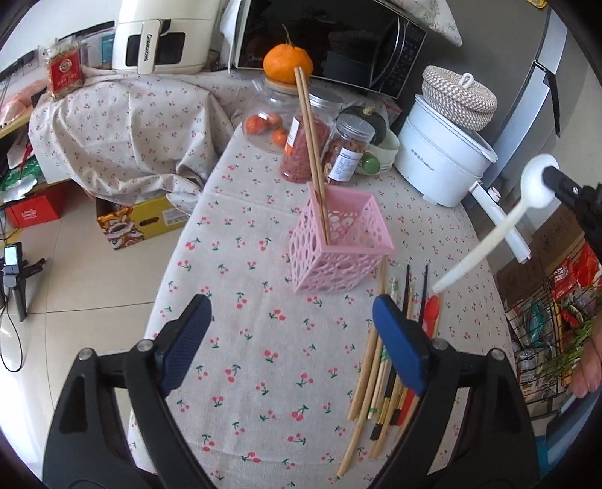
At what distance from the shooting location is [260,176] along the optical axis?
0.348 m

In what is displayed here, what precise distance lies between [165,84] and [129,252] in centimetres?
44.3

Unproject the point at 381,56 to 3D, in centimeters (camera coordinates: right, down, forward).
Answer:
(21.8, -43.5, 40.1)

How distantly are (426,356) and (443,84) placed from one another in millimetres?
425

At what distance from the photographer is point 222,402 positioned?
0.162 metres

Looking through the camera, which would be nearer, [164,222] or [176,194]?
[176,194]

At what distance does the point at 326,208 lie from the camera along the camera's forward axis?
0.707ft

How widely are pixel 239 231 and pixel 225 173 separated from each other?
0.365ft

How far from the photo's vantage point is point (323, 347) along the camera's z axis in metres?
0.219

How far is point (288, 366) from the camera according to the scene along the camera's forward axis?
199 millimetres

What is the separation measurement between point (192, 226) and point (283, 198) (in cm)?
13.6

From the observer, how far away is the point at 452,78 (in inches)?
11.96

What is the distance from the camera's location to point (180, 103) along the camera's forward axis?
0.364m

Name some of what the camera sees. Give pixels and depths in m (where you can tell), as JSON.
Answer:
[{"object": "white plastic spoon", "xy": [497, 230]}, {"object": "cherry-print tabletop", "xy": [263, 339], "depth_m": 0.211}, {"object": "pink perforated plastic basket", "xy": [339, 245]}, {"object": "microwave", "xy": [331, 41], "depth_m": 0.357}]

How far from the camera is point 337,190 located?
21.7 centimetres

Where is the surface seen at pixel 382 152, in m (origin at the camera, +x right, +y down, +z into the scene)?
(0.161, -0.147, 0.365)

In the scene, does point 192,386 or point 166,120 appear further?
point 166,120

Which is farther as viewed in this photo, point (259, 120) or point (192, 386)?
point (259, 120)
